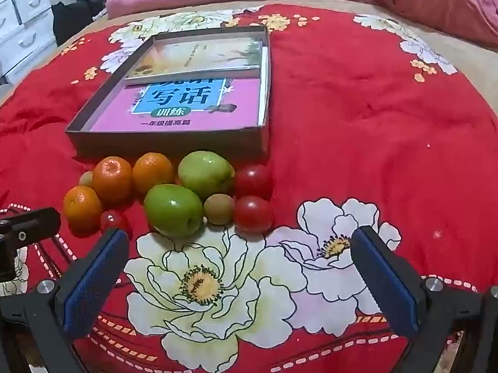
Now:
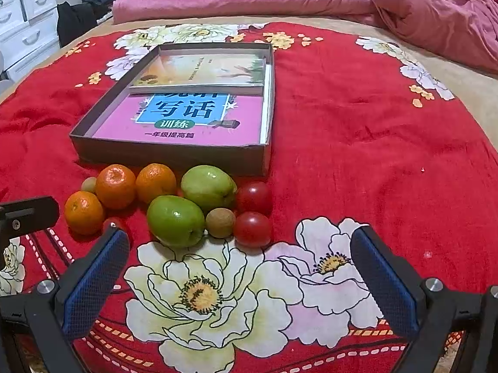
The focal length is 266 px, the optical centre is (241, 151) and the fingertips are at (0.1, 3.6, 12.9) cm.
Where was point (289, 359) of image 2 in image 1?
[294, 349]
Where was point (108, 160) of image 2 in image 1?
[105, 153]
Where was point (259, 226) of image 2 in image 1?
[259, 211]
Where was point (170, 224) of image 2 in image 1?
[168, 213]
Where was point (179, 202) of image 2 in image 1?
[176, 191]
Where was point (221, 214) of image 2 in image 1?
[219, 200]
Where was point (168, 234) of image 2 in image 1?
[167, 224]
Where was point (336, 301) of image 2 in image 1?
[342, 287]
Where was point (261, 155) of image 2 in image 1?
[259, 137]
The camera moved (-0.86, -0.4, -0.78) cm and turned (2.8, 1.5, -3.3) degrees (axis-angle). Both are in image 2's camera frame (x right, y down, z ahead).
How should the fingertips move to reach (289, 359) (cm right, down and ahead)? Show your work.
Same point in image 1: (294, 349)
Lens distortion: too large to triangulate
Estimated depth ≈ 13.5 cm
Right of the camera ≈ 3.2 cm
Down from the camera ≈ 13.9 cm
Offset = (right, down, depth) − fingertips = (3.2, 13.9, 13.5) − (0.1, 3.6, 12.9) = (3.1, 10.3, 0.6) cm
Would the fingertips close on that exact spot? no
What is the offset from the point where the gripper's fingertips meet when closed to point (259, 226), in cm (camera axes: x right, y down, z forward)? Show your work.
Same point in image 1: (259, 211)
Lens distortion: small
Corrected for the turn = (259, 211) rotated by (-2.8, -1.5, 3.3) degrees = (248, 225)
Shift in x = 248 − 259 = -11 px
Pixels from centre = 248 − 241 = 7 px
Depth = (focal length × move right − pixels from centre × move ahead) / shift = (266 × (-0.86) − 7 × (-0.78)) / (-11) = (-228.76 − (-5.46)) / (-11) = -223.3 / (-11) = 20.3 cm
Right of the camera ≈ 1.5 cm
Down from the camera ≈ 6.0 cm
Offset = (right, down, depth) − fingertips = (1.5, 6.0, 20.3) − (0.1, 3.6, 12.9) = (1.4, 2.4, 7.4) cm
Would the fingertips close on that exact spot? no
